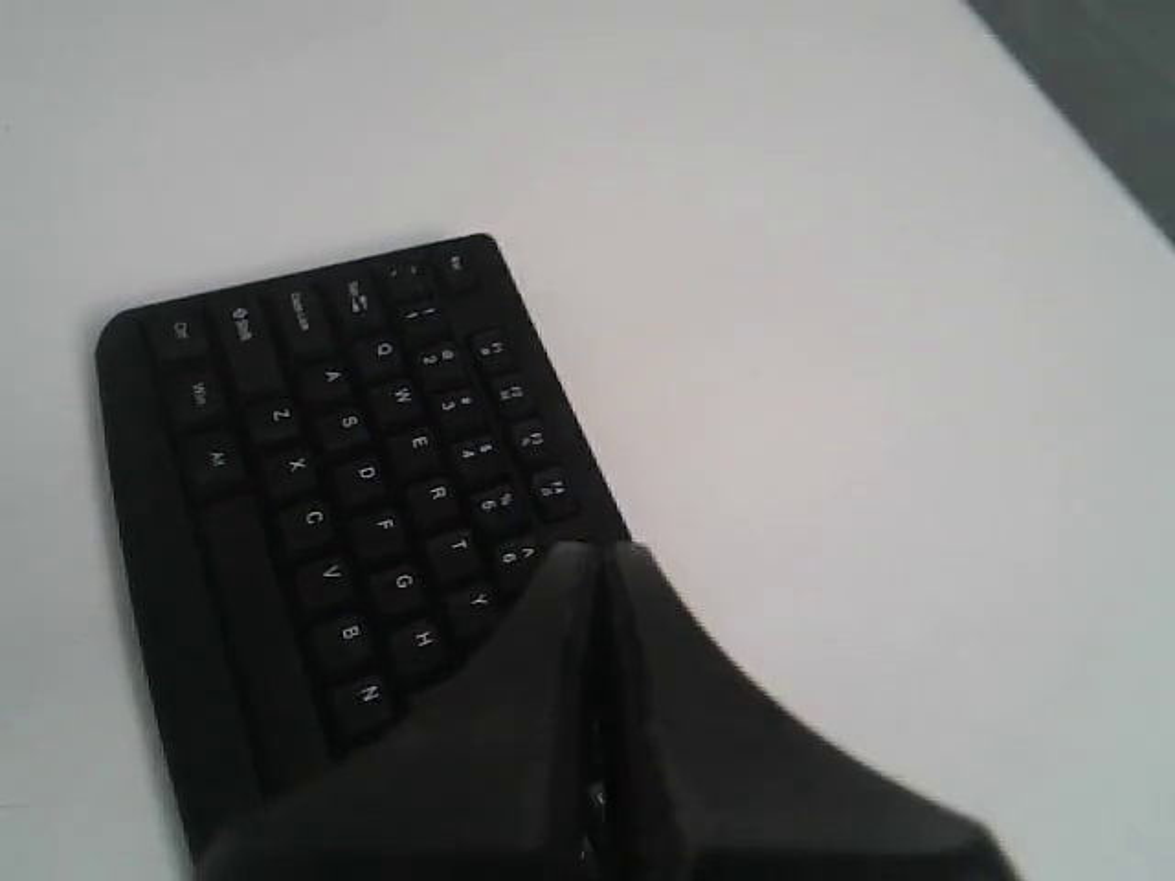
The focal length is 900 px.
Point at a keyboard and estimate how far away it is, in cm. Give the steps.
Position in the image: (349, 454)
Edges: (129, 588), (604, 481)
Span in pixels = √((604 - 129)² + (588 - 481)²) = 487 px
True span ≈ 14.8 cm
Depth = focal length × true span / span in pixels = 900 × 14.8 / 487 = 27.4 cm
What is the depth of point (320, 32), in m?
0.401
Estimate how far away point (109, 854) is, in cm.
24.6
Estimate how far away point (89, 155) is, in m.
0.346
